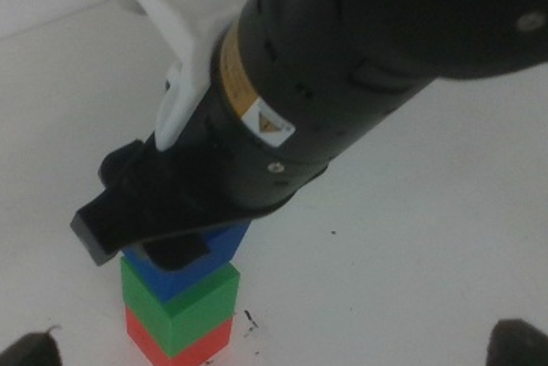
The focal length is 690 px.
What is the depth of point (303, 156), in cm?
24.1
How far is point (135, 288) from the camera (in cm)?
42.1
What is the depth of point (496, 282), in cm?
54.9
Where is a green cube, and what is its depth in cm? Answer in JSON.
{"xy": [181, 320], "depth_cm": 40.2}
